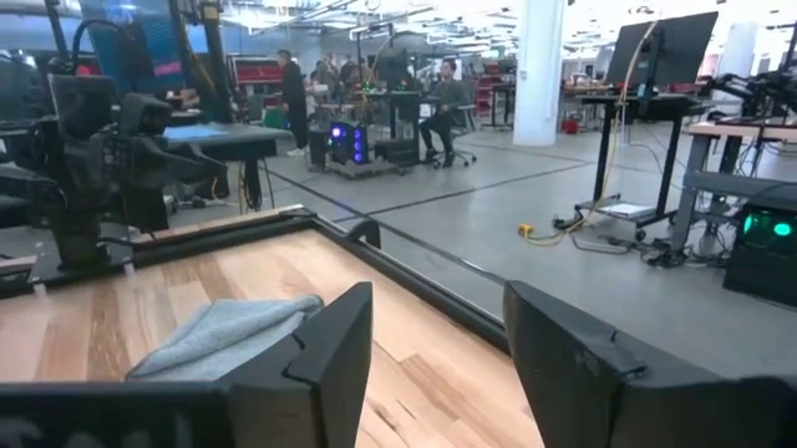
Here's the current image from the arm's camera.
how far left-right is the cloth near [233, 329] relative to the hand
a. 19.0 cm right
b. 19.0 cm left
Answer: b. 19.0 cm left
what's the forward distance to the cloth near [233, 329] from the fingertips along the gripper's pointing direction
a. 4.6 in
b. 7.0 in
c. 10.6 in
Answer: c. 10.6 in
